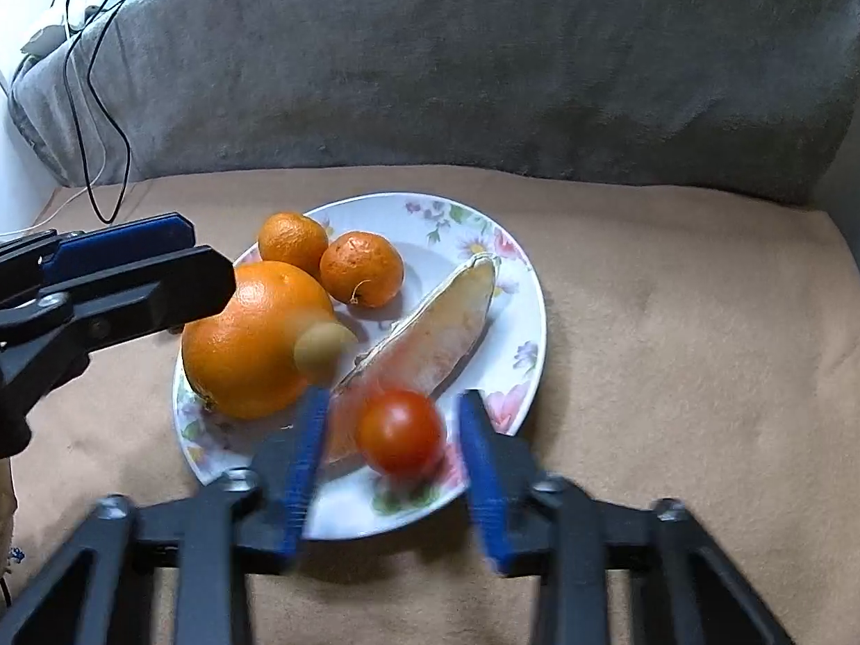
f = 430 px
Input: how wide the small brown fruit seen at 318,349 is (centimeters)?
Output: 2.1 cm
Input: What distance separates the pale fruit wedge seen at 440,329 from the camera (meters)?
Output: 0.165 m
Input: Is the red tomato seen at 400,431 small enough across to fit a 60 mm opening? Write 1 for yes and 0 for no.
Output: 1
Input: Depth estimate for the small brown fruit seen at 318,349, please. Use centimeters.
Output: 16.5 cm
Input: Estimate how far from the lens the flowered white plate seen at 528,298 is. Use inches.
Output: 6.6 in
